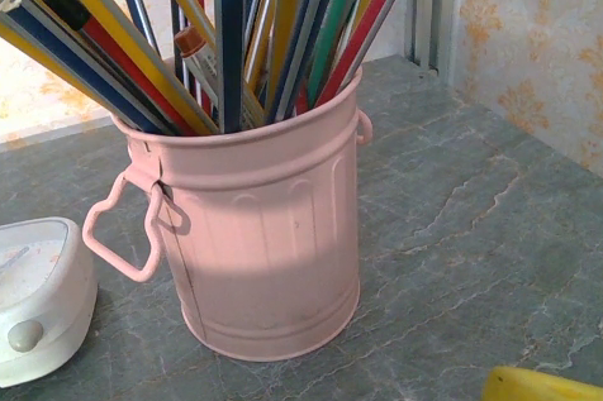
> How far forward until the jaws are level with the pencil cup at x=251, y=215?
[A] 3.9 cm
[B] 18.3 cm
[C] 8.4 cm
C
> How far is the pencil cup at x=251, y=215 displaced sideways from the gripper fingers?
Right by 0.7 cm.
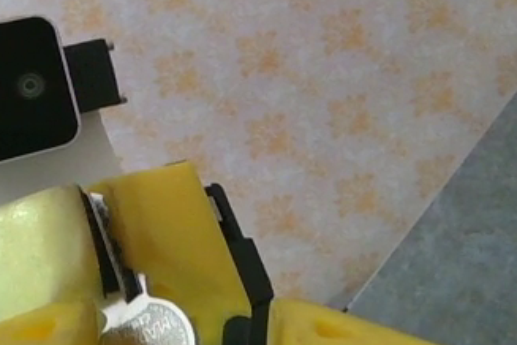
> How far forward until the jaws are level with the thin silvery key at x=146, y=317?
0.5 cm.
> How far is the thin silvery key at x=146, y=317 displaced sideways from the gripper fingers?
Left by 0.6 cm.
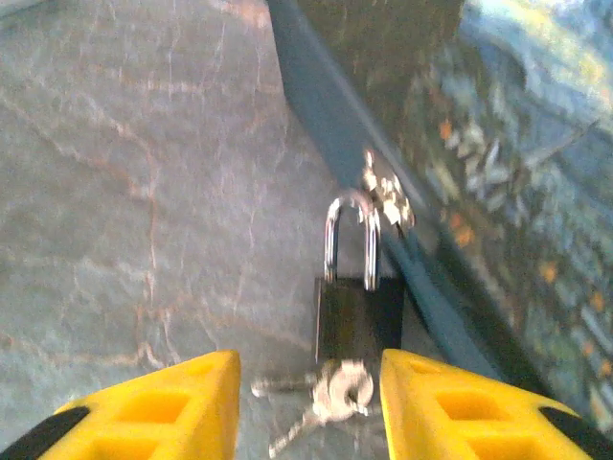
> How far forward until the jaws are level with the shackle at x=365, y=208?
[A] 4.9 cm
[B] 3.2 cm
B
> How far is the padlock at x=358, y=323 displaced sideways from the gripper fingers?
Right by 1.6 cm.
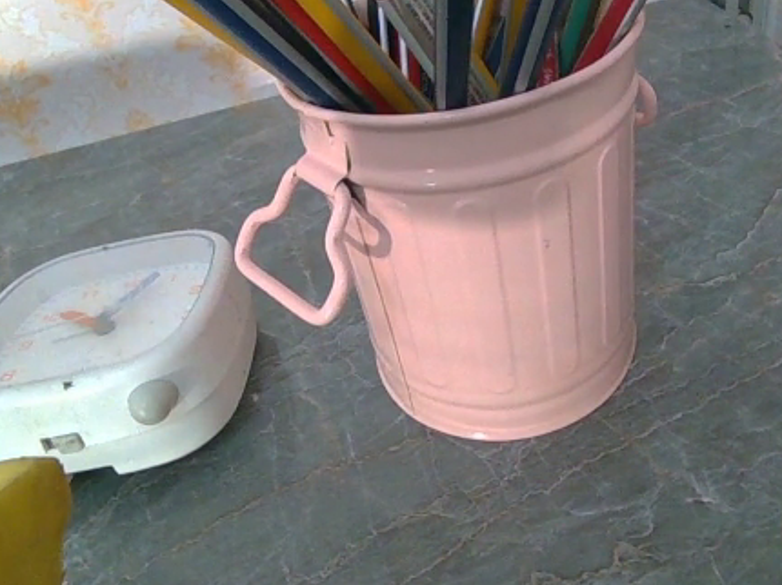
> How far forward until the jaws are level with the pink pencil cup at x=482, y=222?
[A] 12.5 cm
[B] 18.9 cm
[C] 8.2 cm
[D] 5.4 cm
C
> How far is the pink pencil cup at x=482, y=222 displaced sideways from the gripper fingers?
Right by 1.3 cm.
